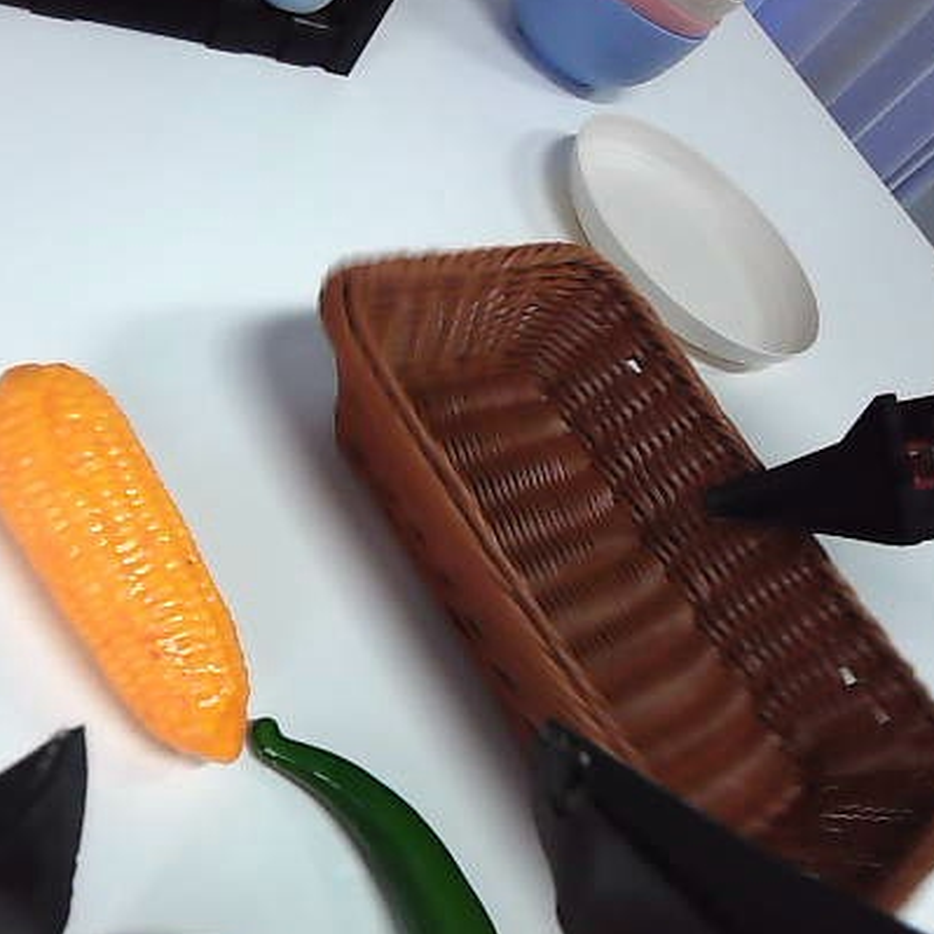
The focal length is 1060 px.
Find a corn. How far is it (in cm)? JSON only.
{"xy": [73, 485], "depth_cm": 30.7}
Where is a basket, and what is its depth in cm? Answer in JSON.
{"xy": [537, 438], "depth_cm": 47.6}
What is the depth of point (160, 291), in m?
0.436
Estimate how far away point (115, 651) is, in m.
0.305
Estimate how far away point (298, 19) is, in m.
0.558
